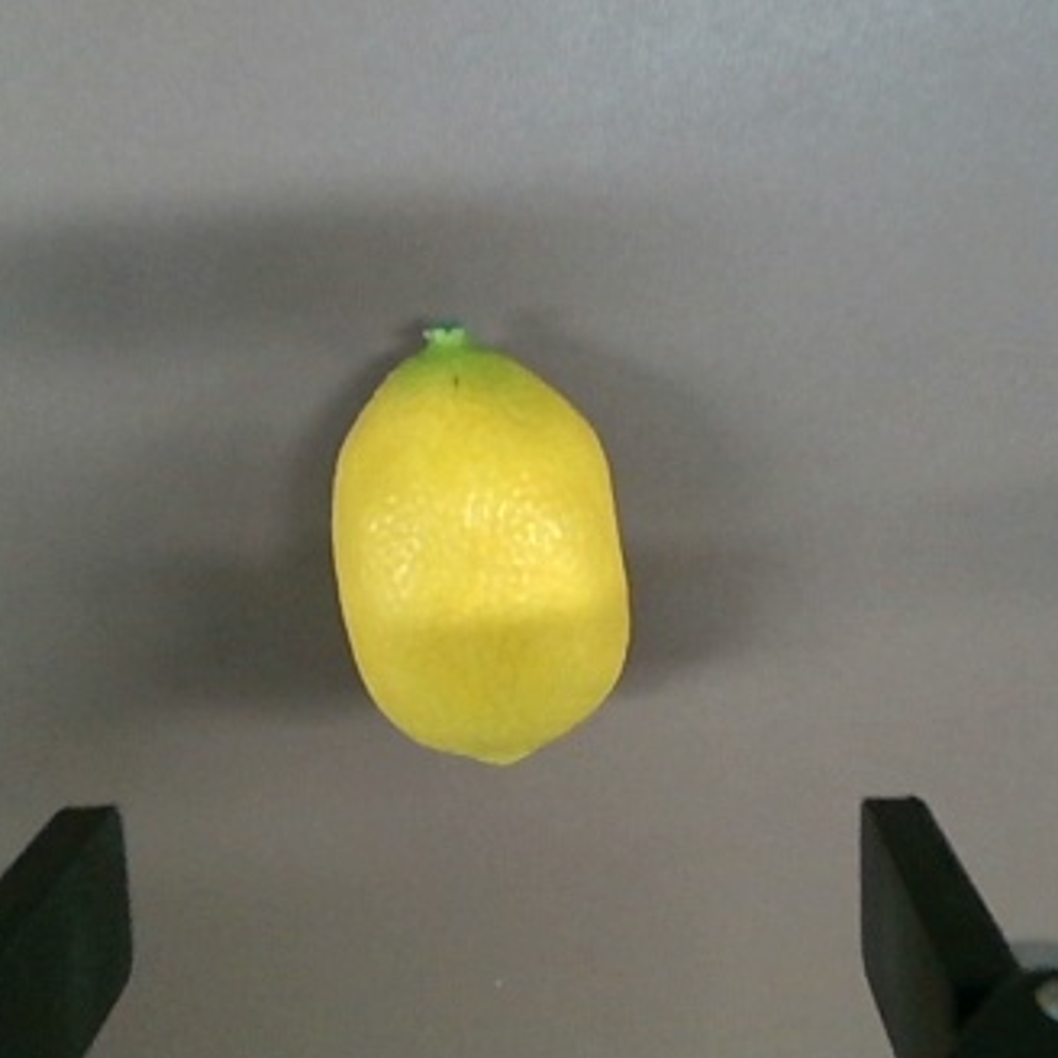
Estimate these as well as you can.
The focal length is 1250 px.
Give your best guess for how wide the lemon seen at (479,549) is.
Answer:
About 6cm
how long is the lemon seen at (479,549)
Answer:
About 9cm
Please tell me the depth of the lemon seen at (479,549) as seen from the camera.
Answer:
About 24cm
